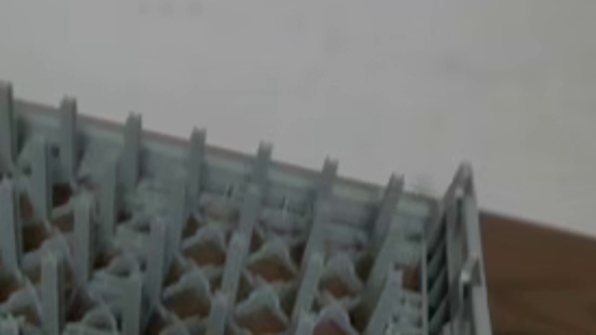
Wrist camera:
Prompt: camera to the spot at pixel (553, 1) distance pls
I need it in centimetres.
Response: Somewhere near 56.7 centimetres.

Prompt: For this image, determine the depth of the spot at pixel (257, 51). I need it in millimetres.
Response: Somewhere near 625 millimetres.

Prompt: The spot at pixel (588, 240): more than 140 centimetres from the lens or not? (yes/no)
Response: No

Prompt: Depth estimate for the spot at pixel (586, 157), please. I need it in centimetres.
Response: 64.5 centimetres.

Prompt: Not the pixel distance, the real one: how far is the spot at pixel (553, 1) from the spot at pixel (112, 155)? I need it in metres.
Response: Roughly 0.393 metres in a straight line.

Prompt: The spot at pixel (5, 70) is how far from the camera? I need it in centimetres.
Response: It's 67.1 centimetres away.

